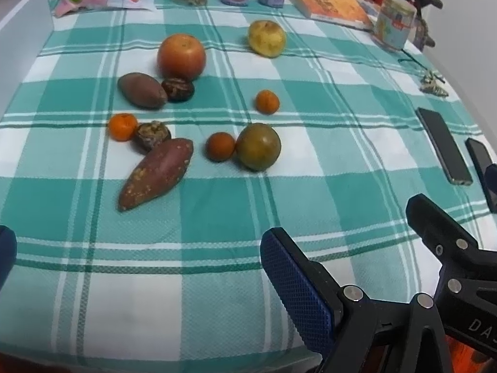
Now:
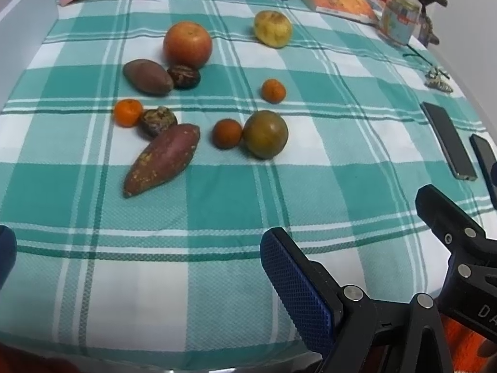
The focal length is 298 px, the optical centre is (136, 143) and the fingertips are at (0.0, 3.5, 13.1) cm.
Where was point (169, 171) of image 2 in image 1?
[163, 185]
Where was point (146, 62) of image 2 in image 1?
[141, 75]
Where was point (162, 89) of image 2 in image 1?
[156, 102]
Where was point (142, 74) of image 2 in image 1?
[136, 87]
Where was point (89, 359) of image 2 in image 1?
[87, 368]
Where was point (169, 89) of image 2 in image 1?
[163, 102]
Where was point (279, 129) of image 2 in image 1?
[272, 142]
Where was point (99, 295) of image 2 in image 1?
[95, 306]
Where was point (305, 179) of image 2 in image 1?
[298, 190]
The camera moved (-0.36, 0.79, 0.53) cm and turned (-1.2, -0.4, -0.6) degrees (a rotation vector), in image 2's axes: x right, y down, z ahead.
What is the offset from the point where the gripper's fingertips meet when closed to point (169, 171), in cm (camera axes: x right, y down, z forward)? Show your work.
Match in image 1: (163, 185)
Lens distortion: small
Corrected for the turn = (163, 185) rotated by (1.2, 0.4, 0.6) degrees = (165, 179)
Shift in y = 179 − 171 = 8 px, too small to triangulate
Depth by eye ≈ 26.5 cm
Right of the camera = (x − centre x) × depth ÷ focal length = (169 − 136) × 26.5 ÷ 298 = 2.9 cm
Down from the camera = (y − centre y) × depth ÷ focal length = (171 − 143) × 26.5 ÷ 298 = 2.5 cm
From the fingertips = (right, down, depth) − fingertips = (2.9, 2.5, 26.5) − (0.0, 3.5, 13.1) = (2.9, -1.0, 13.4) cm
Between the fingers? no
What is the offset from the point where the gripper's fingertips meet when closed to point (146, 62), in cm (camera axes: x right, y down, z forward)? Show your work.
Match in image 1: (141, 75)
Lens distortion: small
Corrected for the turn = (141, 75) rotated by (1.2, 0.4, 0.6) degrees = (144, 68)
Shift in y = 68 − 62 = 6 px, too small to triangulate
Depth by eye ≈ 35.6 cm
Right of the camera ≈ 1.3 cm
Down from the camera ≈ -9.9 cm
From the fingertips = (right, down, depth) − fingertips = (1.3, -9.9, 35.6) − (0.0, 3.5, 13.1) = (1.3, -13.4, 22.5) cm
Between the fingers? no
